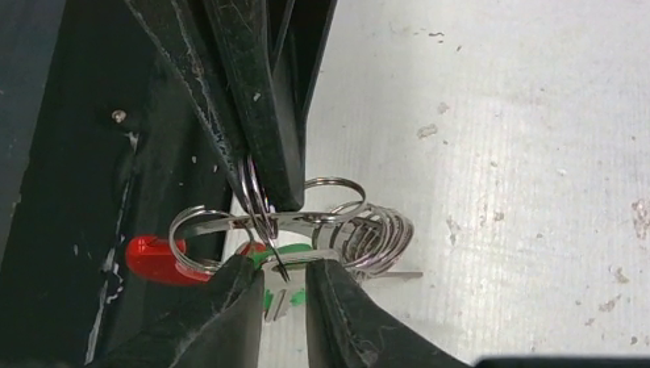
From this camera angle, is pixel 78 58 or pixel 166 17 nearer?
pixel 166 17

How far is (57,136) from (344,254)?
25.9cm

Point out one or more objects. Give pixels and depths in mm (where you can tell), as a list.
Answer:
- green tag (299,297)
- black base plate (70,136): 356 mm

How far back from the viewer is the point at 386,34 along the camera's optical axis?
1.166ft

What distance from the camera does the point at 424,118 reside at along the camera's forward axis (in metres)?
0.34

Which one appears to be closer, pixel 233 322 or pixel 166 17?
pixel 233 322

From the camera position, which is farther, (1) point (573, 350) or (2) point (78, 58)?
(2) point (78, 58)

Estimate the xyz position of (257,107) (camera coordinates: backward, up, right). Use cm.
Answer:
(-13.5, 1.8, -1.6)

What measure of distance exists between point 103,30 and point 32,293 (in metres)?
0.17

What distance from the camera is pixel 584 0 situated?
34.9 centimetres

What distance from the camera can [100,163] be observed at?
0.35 m

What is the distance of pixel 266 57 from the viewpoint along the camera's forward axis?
0.434 feet

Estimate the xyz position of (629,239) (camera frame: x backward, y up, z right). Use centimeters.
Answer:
(-31.1, -3.0, 16.1)

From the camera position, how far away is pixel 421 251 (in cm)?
31.8

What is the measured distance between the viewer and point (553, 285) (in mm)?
308

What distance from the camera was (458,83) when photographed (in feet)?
1.12

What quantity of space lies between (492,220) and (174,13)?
0.24 meters

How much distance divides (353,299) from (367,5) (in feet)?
0.94
